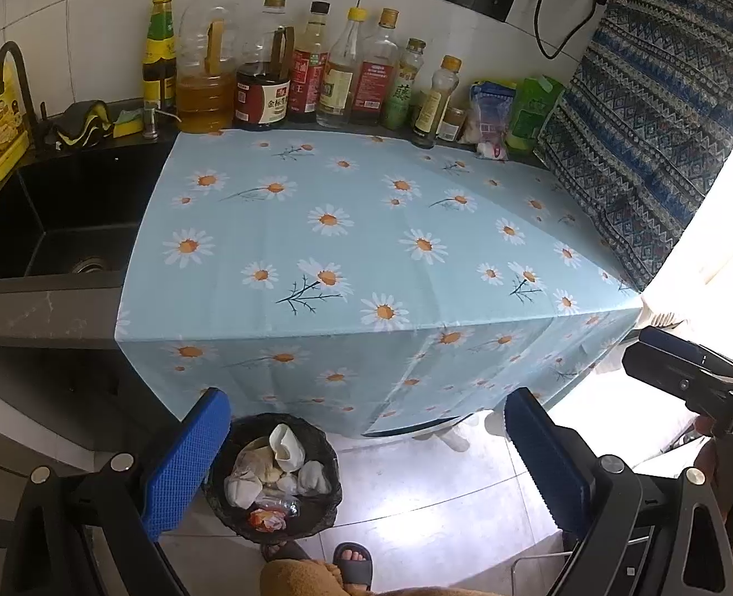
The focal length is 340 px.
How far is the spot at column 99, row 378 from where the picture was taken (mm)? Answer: Approximately 386 millimetres.
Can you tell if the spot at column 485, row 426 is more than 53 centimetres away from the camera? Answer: Yep.
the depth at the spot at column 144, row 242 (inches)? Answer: It's about 13.9 inches away.
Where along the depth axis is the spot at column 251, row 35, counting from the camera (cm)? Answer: 42.9 centimetres or so.
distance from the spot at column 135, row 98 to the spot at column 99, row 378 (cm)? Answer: I get 55.8 centimetres.
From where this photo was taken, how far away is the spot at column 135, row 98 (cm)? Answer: 50.2 centimetres from the camera.
